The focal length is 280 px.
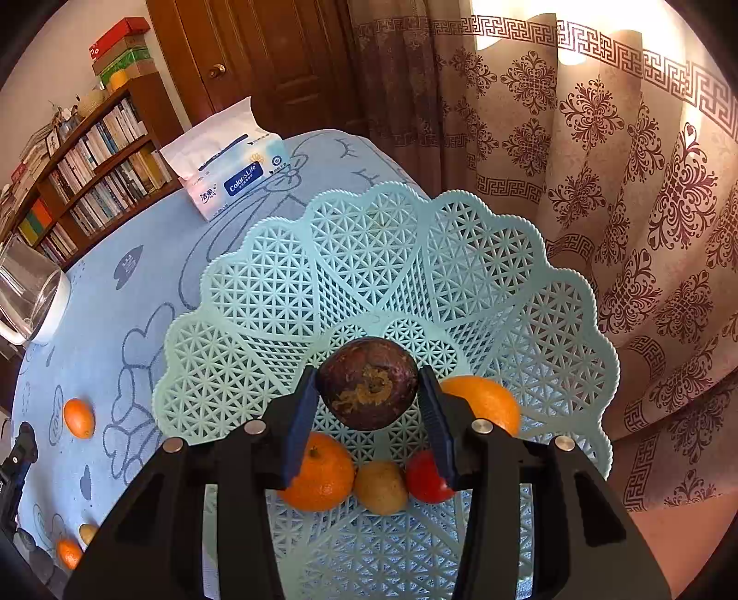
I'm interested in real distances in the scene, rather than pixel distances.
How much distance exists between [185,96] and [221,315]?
1.31 m

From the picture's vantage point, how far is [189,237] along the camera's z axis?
0.27 metres

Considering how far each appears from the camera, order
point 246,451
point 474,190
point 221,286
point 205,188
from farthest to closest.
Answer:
point 474,190
point 205,188
point 221,286
point 246,451

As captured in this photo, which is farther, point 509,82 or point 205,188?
point 509,82

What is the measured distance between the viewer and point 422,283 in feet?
0.56

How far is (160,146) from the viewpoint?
29.97 inches

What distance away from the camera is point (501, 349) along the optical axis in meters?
0.14

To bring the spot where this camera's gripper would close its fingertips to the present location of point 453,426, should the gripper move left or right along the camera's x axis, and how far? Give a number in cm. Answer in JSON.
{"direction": "right", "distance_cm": 2.5}

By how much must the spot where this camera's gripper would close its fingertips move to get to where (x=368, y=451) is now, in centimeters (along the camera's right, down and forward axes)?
(0.0, 4.0, 0.2)

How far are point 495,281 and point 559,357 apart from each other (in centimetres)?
5.5

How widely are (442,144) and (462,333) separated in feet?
2.83

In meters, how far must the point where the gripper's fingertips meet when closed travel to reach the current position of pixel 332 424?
0.04

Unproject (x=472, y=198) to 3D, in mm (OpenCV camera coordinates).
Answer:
(58, -57, 140)

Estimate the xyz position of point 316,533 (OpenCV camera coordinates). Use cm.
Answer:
(-2.3, 10.6, 9.7)

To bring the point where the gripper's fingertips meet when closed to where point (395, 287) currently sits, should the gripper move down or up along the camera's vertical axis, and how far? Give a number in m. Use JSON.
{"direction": "up", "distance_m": 0.046}

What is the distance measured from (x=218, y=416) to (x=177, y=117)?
1.36 m

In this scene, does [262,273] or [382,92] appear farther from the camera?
[382,92]

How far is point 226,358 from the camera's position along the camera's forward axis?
5.80 inches

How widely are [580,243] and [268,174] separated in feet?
1.87

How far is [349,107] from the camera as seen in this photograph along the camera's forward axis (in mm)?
1020

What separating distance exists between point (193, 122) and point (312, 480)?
1.41 meters

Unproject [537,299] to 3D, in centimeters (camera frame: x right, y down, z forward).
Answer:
(8.7, -0.2, 12.6)

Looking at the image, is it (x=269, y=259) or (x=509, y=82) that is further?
(x=509, y=82)

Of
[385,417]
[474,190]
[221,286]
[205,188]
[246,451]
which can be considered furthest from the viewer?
[474,190]

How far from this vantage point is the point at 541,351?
0.12 m

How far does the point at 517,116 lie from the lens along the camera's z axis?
0.44 m

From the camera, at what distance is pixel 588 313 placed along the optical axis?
0.10 m
